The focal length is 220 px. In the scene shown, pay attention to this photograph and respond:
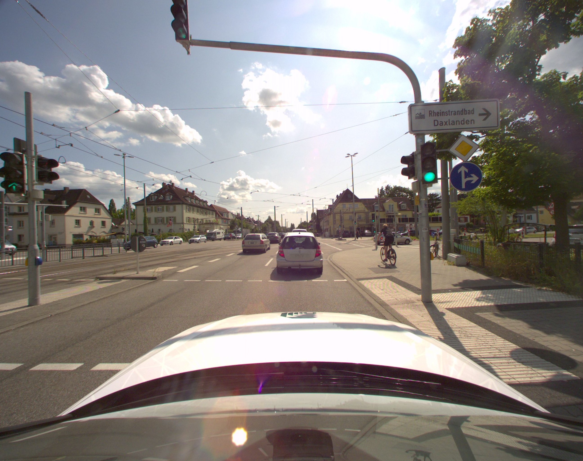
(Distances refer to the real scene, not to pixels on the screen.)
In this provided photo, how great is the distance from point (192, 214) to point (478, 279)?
218 ft

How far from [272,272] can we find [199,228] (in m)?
64.4

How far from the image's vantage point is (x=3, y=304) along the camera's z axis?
4.64 m

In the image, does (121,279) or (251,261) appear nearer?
(121,279)

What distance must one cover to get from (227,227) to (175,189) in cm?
2161

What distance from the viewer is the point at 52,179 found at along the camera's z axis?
477 centimetres

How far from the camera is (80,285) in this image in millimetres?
6283

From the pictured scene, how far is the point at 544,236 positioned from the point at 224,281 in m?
11.3

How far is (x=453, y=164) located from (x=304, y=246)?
5.40 meters

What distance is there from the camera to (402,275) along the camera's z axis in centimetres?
709

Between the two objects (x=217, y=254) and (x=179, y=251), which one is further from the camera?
(x=179, y=251)

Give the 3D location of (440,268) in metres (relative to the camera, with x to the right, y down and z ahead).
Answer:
(5.24, 1.40, 7.88)

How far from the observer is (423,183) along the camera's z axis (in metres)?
4.44

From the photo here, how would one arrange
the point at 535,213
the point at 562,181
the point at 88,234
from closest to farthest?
the point at 562,181 → the point at 88,234 → the point at 535,213

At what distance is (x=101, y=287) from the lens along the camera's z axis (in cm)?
613

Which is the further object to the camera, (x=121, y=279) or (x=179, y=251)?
(x=179, y=251)

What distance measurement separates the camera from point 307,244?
25.4 feet

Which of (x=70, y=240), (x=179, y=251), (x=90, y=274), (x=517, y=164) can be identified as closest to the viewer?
(x=517, y=164)

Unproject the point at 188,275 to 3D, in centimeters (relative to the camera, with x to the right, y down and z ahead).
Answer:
(-397, 167, 805)

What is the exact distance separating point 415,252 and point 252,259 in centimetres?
1022

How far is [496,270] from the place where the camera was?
624cm

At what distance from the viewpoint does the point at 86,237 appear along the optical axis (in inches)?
1970

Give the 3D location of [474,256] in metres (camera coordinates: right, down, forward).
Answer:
(6.25, 0.94, 7.61)
